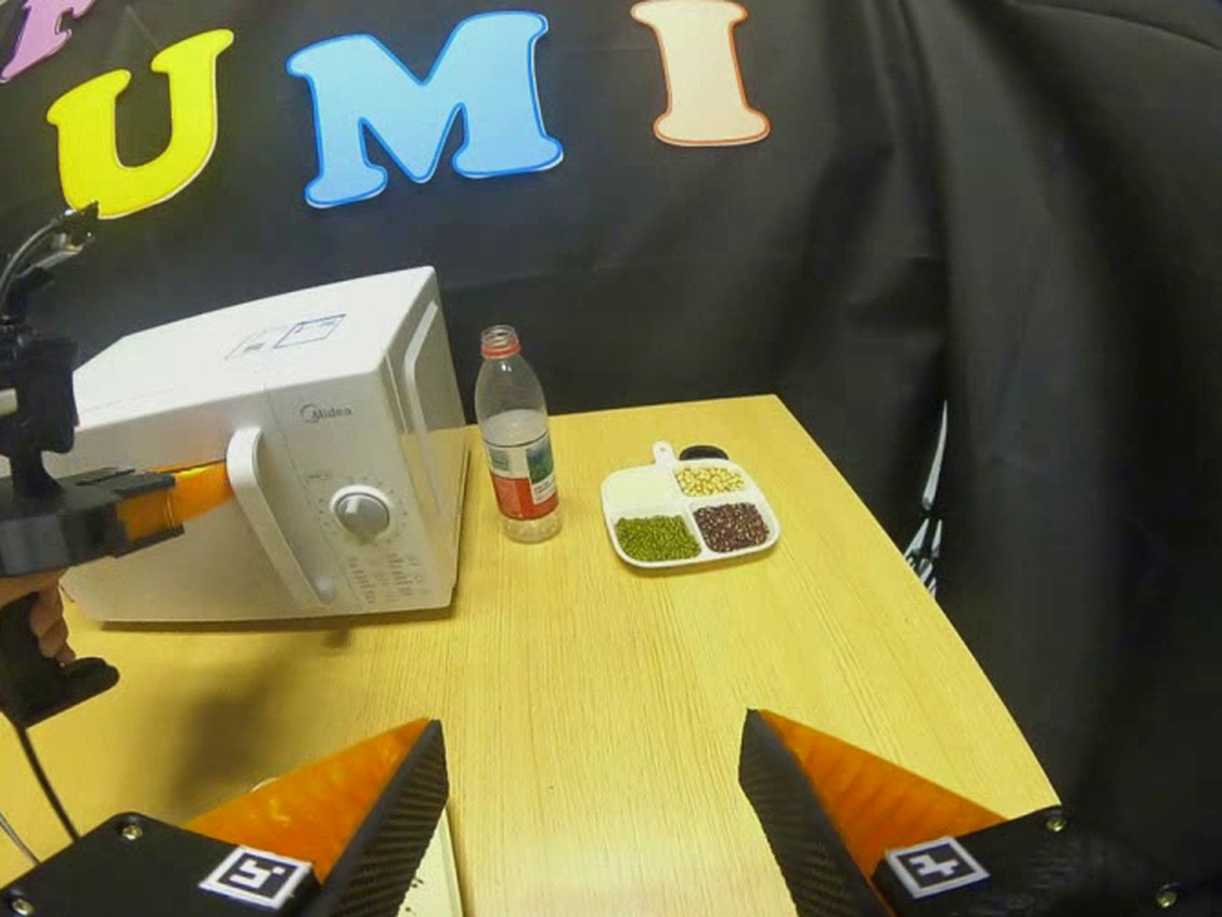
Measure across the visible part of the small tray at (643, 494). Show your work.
True span ≈ 15.8 cm
Opposite edges: (603, 516), (760, 489)
Span in pixels = √((760 - 603)² + (516 - 489)²) = 159 px
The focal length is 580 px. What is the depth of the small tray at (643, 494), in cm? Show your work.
Distance from the camera = focal length · true span / span in pixels = 580 · 15.8 / 159 = 57.6 cm
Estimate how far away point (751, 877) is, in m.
0.255
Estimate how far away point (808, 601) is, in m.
0.443
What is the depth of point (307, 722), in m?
0.374
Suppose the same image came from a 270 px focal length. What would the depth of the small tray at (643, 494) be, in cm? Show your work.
Distance from the camera = focal length · true span / span in pixels = 270 · 15.8 / 159 = 26.8 cm
